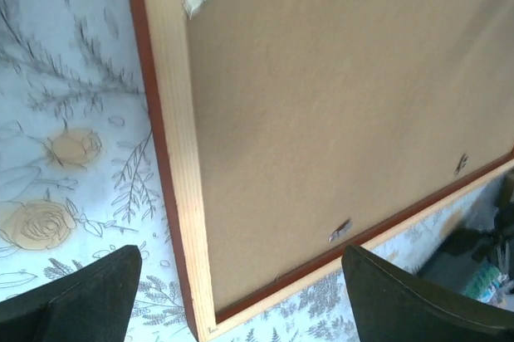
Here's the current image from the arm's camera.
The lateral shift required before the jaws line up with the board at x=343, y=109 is 60 mm to the right.
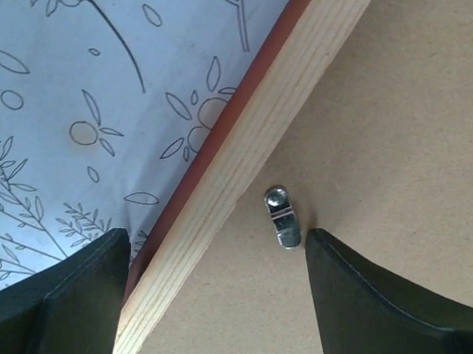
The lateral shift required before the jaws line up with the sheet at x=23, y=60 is 56 mm to the left.
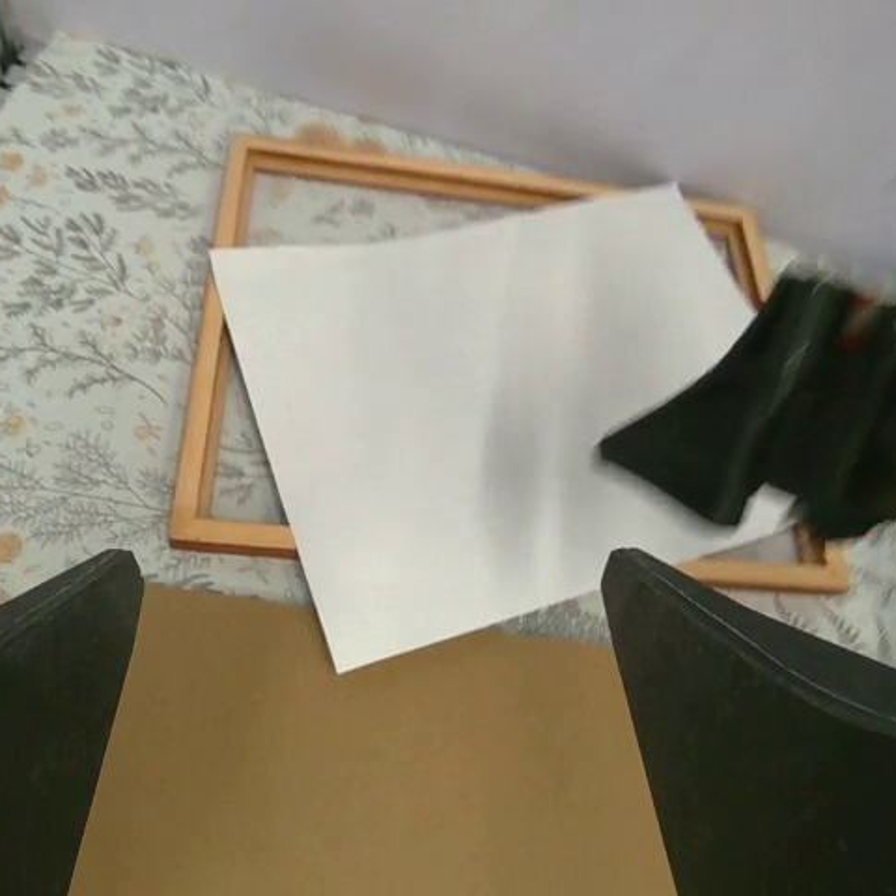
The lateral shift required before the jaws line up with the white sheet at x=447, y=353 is 43 mm to the right.
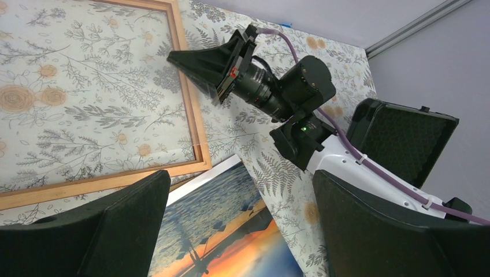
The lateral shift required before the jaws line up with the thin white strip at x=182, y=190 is 100 mm to the left.
